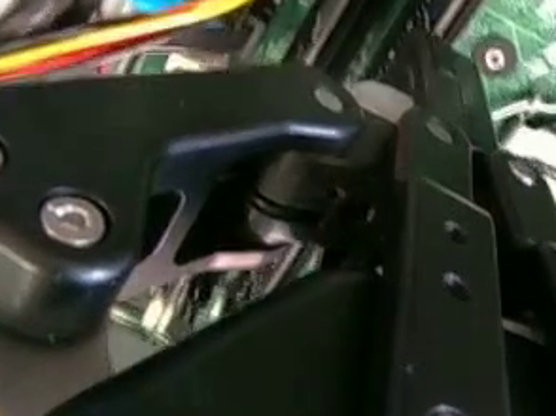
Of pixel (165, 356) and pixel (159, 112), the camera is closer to pixel (165, 356).
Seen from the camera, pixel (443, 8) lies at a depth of 17.5 cm.
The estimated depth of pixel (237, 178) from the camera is 11.4 cm.
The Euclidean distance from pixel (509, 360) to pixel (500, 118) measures 12.0 cm.
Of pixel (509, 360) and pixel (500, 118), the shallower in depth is pixel (509, 360).
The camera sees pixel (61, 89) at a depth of 9.2 cm.
